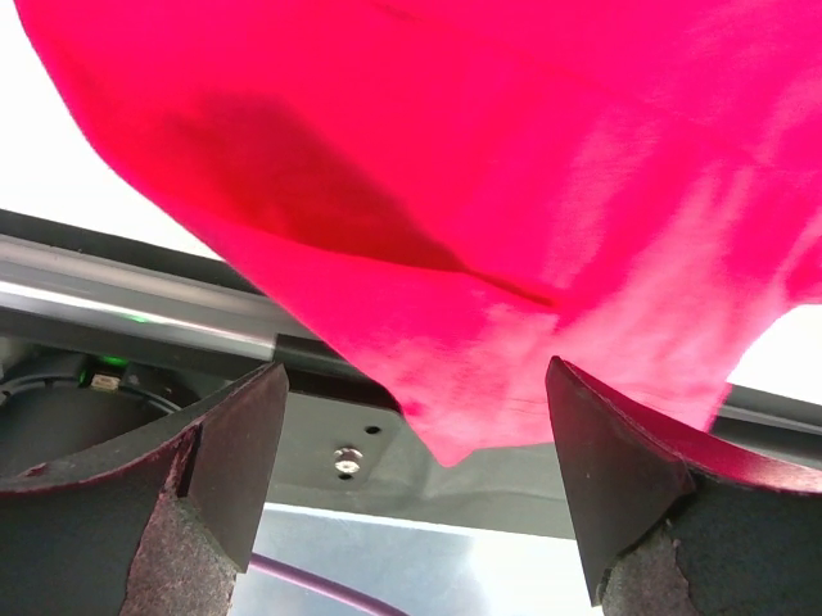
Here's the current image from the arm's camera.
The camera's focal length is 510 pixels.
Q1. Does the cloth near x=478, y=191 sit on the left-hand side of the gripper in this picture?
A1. Nope

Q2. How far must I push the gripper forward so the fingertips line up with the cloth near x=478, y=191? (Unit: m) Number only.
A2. 0.023

